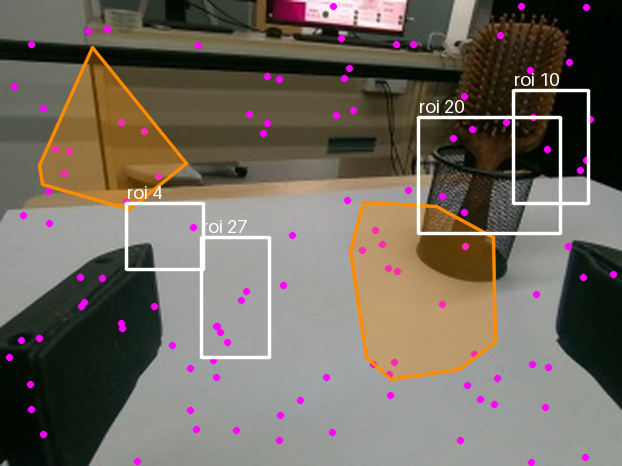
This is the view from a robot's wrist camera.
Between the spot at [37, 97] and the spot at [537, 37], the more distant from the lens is the spot at [37, 97].
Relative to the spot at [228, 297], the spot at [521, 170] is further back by 0.054 m.
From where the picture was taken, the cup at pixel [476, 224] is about 0.343 m away.
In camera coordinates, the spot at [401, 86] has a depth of 1.641 m.
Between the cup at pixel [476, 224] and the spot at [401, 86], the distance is 1.432 m.
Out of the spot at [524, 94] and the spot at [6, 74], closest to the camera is the spot at [524, 94].
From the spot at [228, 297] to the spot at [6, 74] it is 1.234 m.
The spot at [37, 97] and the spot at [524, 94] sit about 1.303 m from each other.
